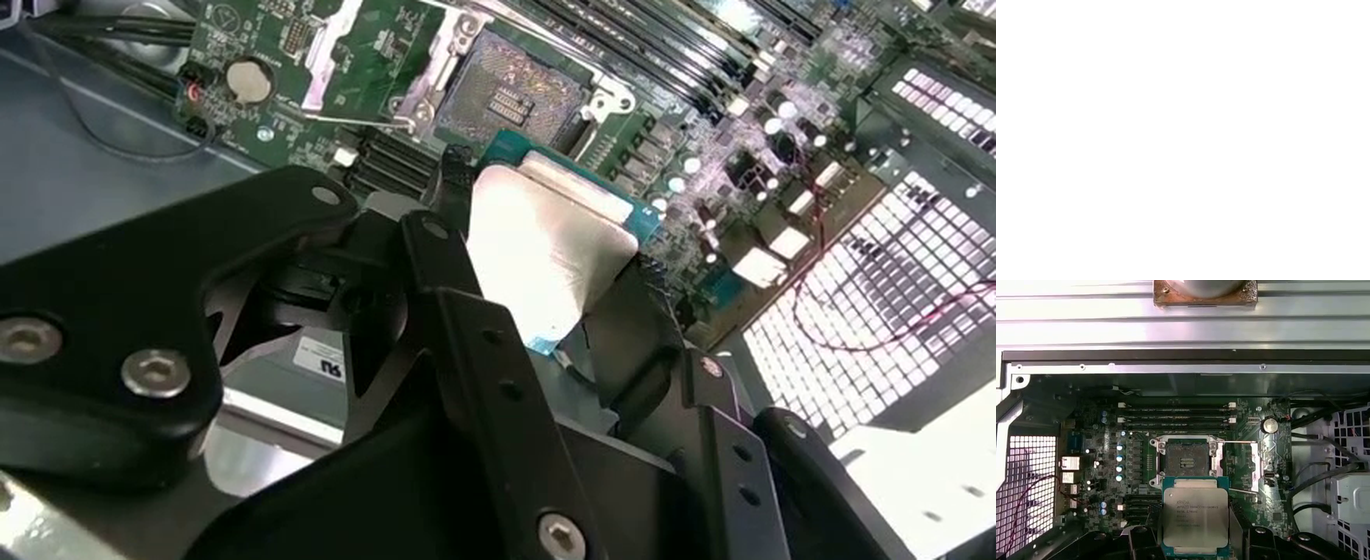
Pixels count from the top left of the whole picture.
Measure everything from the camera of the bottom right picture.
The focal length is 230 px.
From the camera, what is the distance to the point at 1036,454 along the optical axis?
25.0 centimetres

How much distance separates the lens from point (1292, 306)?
0.342 m

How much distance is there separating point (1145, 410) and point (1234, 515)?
216 mm

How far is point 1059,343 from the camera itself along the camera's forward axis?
1.138 feet

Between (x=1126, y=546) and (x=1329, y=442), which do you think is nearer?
(x=1126, y=546)

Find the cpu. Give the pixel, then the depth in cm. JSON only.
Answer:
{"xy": [1194, 519], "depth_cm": 15.2}

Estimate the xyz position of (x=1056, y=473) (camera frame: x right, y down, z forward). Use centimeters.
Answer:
(-15.5, 6.3, 28.5)

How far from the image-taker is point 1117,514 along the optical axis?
305mm

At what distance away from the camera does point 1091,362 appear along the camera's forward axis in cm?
17.7

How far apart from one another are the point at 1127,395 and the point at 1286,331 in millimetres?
251

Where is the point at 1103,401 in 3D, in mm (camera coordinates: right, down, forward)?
(-110, -29, 326)

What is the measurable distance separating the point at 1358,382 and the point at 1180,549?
0.247 metres

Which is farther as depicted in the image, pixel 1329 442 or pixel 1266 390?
pixel 1329 442

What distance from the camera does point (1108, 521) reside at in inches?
12.35

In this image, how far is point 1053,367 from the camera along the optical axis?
0.178m

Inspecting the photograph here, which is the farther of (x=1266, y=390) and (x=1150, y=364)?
(x=1266, y=390)

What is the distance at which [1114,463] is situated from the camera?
1.049ft

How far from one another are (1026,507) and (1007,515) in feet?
0.082

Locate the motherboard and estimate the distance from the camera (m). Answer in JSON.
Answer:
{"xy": [1095, 454], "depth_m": 0.322}
